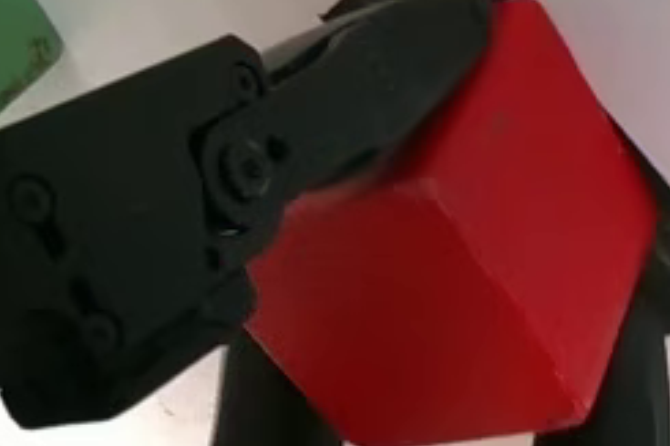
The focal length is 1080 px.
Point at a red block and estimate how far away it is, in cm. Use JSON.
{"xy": [444, 296], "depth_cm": 13.2}
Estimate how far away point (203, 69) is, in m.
0.09
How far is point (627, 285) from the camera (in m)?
0.15
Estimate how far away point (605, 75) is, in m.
0.17
